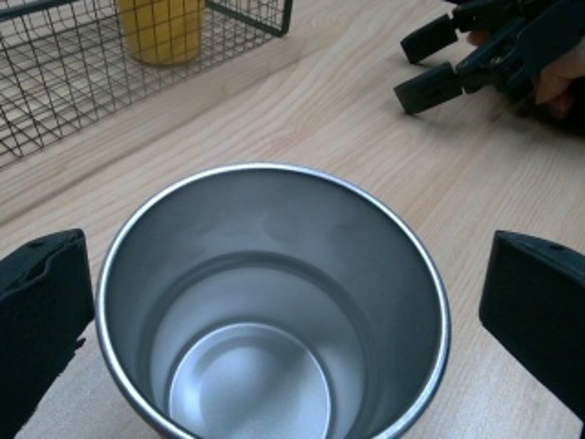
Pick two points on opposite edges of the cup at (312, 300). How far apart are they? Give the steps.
True size ≈ 7.6 cm
Edge pixels: (97, 300), (446, 300)
Size in pixels = 446 - 97 = 349 px
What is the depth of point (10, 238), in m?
0.20
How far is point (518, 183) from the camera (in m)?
0.25
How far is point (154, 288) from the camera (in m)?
0.12
